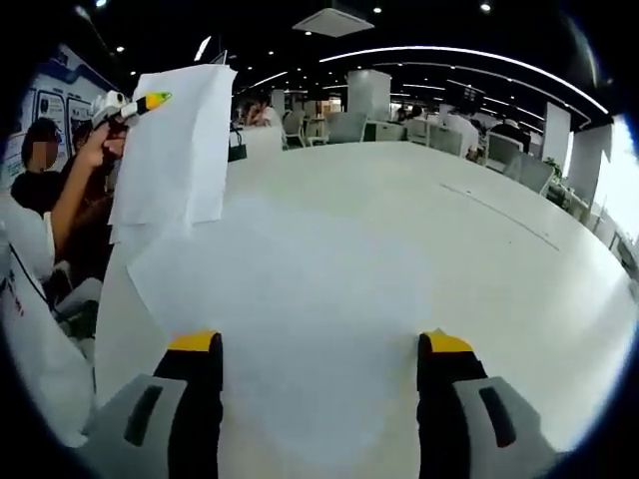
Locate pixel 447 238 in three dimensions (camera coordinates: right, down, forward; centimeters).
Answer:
(14.8, -0.6, 21.2)

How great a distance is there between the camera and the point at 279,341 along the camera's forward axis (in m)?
0.12

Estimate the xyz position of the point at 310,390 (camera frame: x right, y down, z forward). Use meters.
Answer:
(-0.005, 0.079, 0.092)

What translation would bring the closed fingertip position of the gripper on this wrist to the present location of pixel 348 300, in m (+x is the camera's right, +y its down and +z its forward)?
(0.009, -0.014, 0.017)

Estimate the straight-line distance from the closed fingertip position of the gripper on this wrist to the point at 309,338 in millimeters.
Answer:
20

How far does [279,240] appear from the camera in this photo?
208 millimetres

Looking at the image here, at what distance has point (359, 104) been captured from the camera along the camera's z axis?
18.661ft

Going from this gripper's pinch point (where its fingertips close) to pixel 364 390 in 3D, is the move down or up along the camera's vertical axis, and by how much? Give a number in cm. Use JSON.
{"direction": "down", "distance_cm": 2.4}

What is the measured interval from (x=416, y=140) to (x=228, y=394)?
3.76 metres

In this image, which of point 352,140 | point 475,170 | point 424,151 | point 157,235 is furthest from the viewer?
point 352,140

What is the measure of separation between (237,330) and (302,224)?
14.3cm

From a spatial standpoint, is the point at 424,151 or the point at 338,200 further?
the point at 424,151

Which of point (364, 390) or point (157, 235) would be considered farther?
point (157, 235)

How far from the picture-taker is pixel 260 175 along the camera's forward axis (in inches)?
15.93

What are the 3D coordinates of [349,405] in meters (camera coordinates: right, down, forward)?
(0.015, 0.084, 0.084)

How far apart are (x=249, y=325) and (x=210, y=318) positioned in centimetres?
3.1

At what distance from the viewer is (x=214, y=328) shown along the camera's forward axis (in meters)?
0.12

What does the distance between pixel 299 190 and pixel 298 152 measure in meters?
0.34

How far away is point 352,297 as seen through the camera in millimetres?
147

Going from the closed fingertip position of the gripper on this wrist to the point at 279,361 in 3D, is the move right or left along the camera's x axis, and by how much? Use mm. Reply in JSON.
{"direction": "left", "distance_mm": 35}

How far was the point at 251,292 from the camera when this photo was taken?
0.15 meters

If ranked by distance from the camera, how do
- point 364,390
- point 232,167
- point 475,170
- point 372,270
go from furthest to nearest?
1. point 475,170
2. point 232,167
3. point 372,270
4. point 364,390

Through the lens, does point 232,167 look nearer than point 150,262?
No

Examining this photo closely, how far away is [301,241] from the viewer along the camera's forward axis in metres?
0.21

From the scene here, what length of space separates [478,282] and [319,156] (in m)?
0.50

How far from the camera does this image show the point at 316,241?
20.6 cm

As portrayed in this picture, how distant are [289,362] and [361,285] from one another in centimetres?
8.0
